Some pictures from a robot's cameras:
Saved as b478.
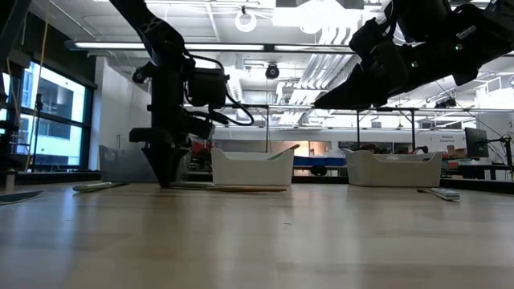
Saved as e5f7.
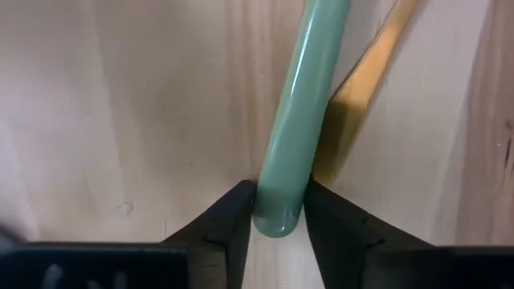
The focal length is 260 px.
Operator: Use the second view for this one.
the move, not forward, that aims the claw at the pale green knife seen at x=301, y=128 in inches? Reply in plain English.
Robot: Translate 0.1 inches right and 1.3 inches up.
